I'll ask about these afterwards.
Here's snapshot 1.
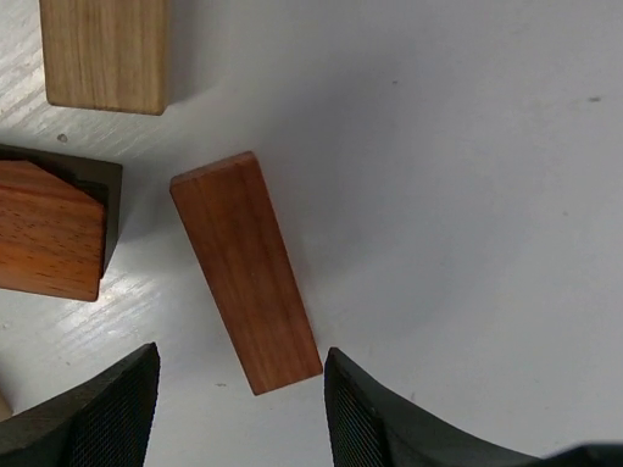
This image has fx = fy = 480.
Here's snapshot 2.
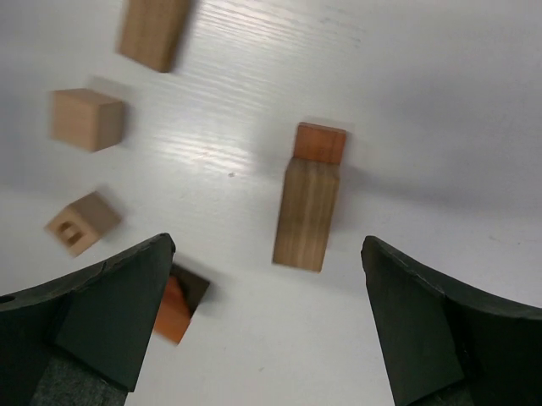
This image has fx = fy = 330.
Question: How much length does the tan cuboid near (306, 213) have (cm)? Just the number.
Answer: 8.4

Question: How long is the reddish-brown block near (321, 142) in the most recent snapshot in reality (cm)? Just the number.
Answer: 3.0

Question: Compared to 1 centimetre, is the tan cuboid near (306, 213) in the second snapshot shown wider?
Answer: Yes.

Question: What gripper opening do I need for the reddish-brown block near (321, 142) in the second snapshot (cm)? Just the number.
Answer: 2.1

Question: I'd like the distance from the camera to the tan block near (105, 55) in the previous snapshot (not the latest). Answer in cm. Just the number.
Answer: 11.8

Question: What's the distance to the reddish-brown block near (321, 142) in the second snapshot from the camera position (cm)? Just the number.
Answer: 19.7

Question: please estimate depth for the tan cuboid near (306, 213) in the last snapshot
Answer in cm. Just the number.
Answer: 18.3

